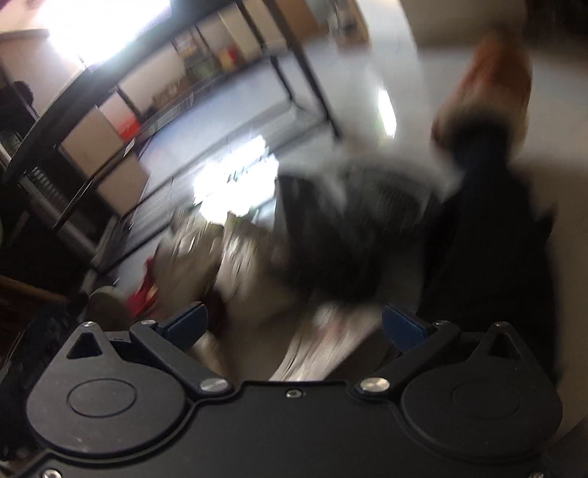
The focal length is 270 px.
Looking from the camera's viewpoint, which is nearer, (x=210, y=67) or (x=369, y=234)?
(x=369, y=234)

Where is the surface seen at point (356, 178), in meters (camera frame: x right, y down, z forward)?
(0.098, -0.093, 0.410)

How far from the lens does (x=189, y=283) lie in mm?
381

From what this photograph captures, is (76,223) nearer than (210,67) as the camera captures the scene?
Yes

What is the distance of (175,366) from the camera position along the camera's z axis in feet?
0.199

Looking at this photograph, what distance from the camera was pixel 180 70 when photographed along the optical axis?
253.6 cm

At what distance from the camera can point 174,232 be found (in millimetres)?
463

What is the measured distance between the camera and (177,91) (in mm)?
2443

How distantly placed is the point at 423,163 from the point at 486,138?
0.164 metres

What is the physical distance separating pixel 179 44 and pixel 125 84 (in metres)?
0.772

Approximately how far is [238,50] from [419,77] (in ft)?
8.341

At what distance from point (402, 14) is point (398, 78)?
0.385m

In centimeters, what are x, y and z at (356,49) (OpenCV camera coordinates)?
(37.1, -111.9, 130.6)

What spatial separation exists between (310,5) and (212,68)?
4.303 feet

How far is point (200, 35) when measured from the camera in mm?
2381

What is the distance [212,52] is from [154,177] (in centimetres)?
223.9

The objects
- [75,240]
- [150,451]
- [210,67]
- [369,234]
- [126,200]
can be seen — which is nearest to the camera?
[150,451]

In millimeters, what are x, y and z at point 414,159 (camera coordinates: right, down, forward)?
(235, -155, 481)

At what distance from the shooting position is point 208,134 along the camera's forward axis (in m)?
1.245

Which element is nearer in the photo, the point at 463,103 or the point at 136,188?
the point at 463,103

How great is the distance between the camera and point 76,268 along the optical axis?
0.770 m

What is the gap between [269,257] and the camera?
0.322 meters

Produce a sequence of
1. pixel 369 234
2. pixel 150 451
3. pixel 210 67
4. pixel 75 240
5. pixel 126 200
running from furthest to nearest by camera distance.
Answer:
pixel 210 67
pixel 126 200
pixel 75 240
pixel 369 234
pixel 150 451
